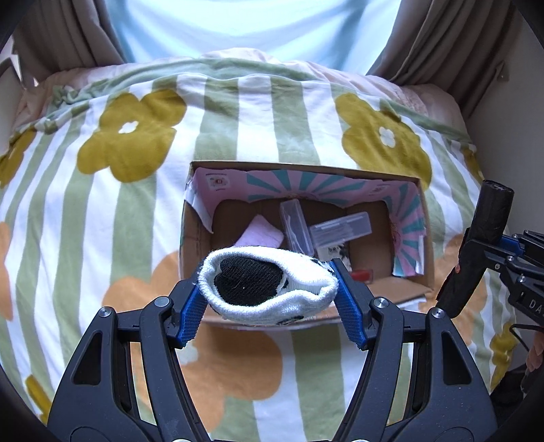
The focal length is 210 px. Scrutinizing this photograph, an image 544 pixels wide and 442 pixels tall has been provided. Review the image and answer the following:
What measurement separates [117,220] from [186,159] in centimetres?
15.5

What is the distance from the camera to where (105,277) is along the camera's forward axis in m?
0.244

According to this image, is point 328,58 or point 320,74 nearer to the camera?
point 320,74

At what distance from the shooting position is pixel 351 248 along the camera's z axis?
12.53 inches

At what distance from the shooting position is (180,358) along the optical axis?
0.760 ft

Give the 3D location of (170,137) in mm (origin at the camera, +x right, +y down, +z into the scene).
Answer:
(-186, -150, 328)

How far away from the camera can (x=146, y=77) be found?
371 mm

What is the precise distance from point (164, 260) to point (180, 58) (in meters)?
0.546

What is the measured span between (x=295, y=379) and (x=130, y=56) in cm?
110.3

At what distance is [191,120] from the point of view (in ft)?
1.186

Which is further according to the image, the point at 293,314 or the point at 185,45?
the point at 185,45

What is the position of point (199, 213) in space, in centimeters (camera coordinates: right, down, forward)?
(-8.6, -0.9, 23.9)

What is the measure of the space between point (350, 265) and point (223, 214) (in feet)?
0.692

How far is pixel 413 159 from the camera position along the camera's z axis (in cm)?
39.0

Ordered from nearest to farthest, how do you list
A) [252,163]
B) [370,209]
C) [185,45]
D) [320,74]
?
[252,163]
[370,209]
[320,74]
[185,45]

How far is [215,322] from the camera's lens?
0.623 ft

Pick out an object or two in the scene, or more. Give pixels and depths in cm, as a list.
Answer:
- pink folded cloth (260,235): 27.6 cm
- blanket (136,211): 28.6 cm
- open cardboard box (427,238): 23.7 cm

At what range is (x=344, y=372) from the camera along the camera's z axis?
25.4cm
